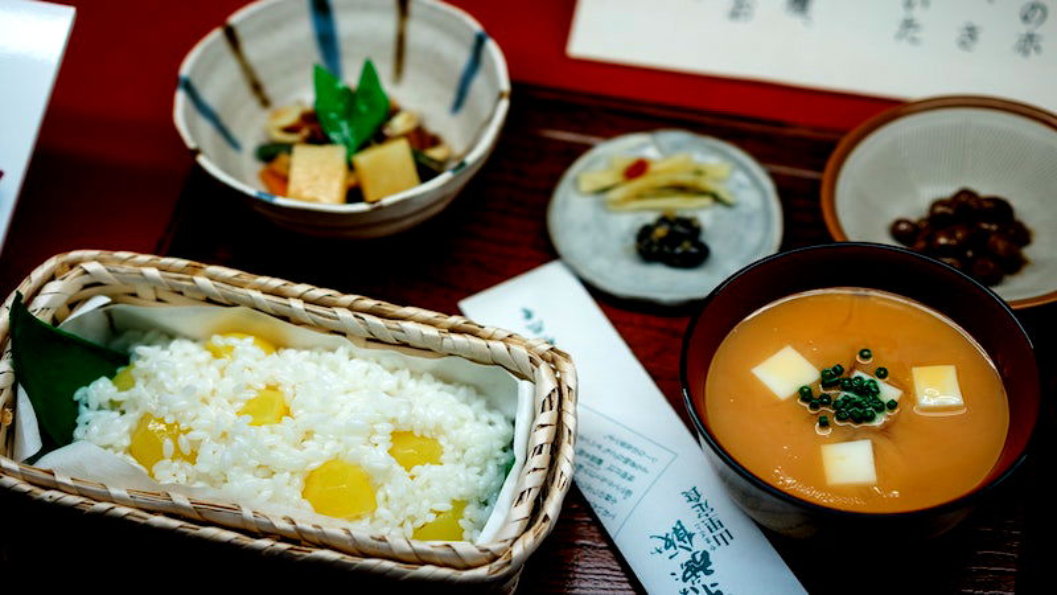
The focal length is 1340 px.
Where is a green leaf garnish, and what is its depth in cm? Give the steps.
Pixel: (56, 369)
Endpoints: (20, 294), (72, 440)
Apparent size = sqrt((72 - 20)^2 + (440 - 294)^2) = 155 px
True size ≈ 5.1 cm
Distance = focal length * true size / apparent size = 1340 * 5.1 / 155 = 44.1 cm
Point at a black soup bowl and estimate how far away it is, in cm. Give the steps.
Pixel: (874, 277)
Endpoints: (683, 380), (1037, 369)
Apparent size = sqrt((1037 - 683)^2 + (380 - 369)^2) = 354 px
True size ≈ 11.5 cm
Distance = focal length * true size / apparent size = 1340 * 11.5 / 354 = 43.5 cm
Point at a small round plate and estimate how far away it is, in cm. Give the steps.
Pixel: (616, 230)
Endpoints: (550, 233), (780, 209)
Apparent size = sqrt((780 - 550)^2 + (233 - 209)^2) = 231 px
True size ≈ 9.2 cm
Distance = focal length * true size / apparent size = 1340 * 9.2 / 231 = 53.4 cm
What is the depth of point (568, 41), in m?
0.59
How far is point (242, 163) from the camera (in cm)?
56.0
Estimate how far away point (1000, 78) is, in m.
0.56
